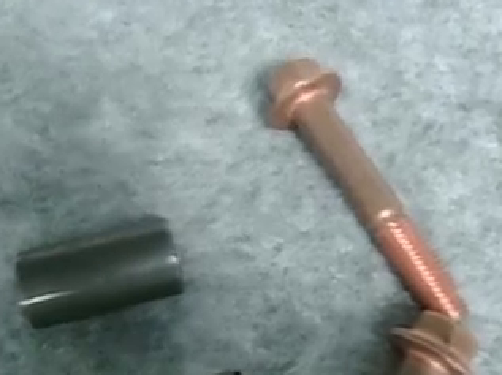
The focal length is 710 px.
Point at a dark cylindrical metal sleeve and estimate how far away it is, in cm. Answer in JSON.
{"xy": [76, 280], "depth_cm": 14.8}
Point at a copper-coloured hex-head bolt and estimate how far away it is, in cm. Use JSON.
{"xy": [439, 345], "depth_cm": 14.6}
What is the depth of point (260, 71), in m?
0.186
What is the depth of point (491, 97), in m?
0.186
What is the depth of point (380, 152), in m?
0.178
